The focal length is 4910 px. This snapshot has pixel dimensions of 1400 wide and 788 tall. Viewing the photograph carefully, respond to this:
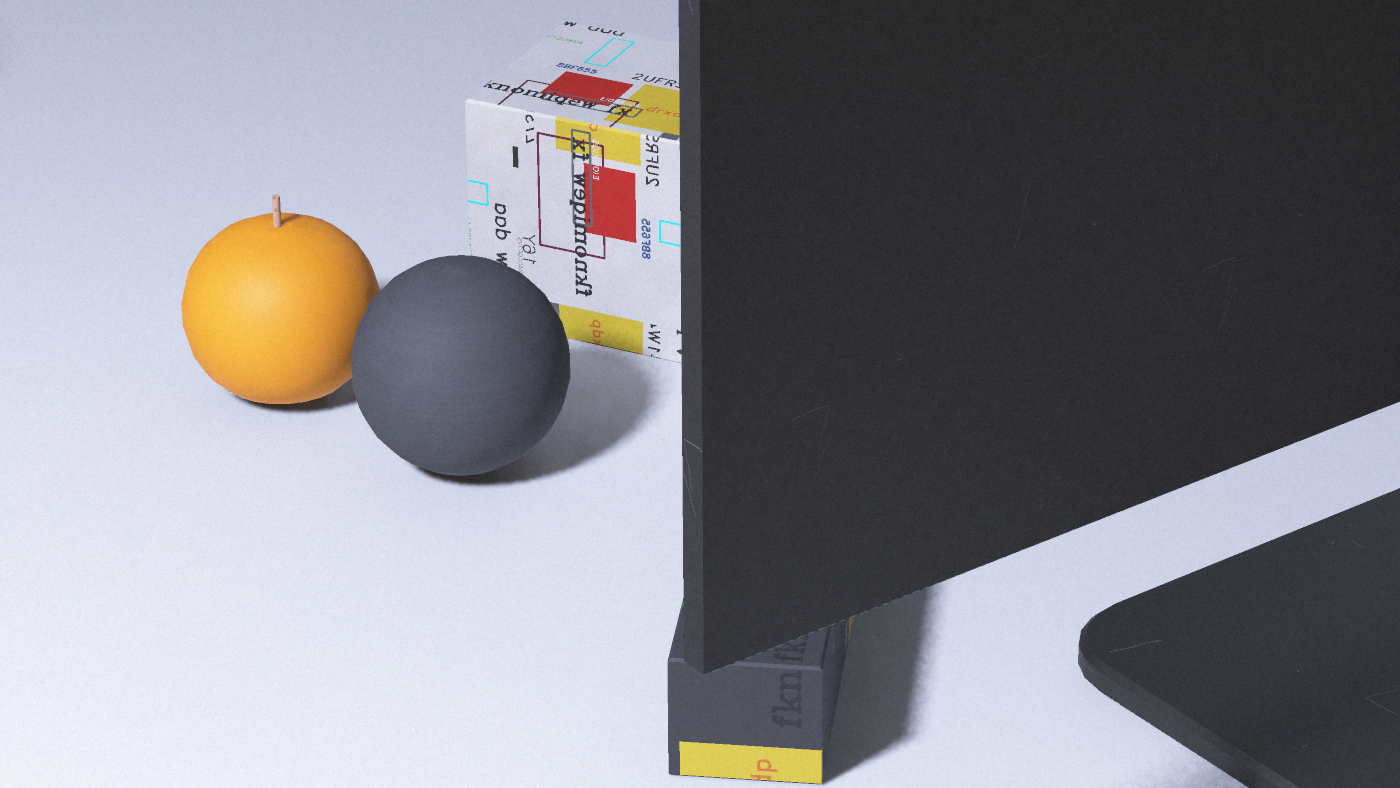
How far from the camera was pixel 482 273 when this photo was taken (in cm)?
145.8

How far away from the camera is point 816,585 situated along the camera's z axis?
119.0cm

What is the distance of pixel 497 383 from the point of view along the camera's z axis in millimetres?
1445

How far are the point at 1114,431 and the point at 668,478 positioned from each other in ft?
0.893

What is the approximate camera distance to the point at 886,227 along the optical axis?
1.158m

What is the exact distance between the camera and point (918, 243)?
1166 mm

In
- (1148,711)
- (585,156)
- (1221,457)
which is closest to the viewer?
(1221,457)

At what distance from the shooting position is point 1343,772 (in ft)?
4.320

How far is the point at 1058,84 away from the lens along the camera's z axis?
46.24 inches

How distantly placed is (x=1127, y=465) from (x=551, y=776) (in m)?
0.195

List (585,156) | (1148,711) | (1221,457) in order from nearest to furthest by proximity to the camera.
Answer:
(1221,457), (1148,711), (585,156)

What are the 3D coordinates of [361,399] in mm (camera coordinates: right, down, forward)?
(-101, 2, 1464)

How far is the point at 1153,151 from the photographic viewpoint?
1.204m

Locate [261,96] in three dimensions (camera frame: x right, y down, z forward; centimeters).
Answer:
(-15.4, -10.4, 172.4)

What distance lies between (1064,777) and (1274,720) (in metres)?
0.060

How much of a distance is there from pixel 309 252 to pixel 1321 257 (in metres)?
0.368

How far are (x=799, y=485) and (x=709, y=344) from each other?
0.054 meters

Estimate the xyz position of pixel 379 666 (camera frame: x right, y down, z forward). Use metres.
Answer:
(-0.090, 0.077, 1.387)

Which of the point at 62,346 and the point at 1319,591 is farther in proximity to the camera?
the point at 62,346

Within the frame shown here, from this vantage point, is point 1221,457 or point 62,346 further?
point 62,346

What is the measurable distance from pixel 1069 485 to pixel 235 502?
33.2 cm

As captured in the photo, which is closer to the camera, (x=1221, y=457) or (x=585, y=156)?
(x=1221, y=457)

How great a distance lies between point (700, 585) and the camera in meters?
1.168
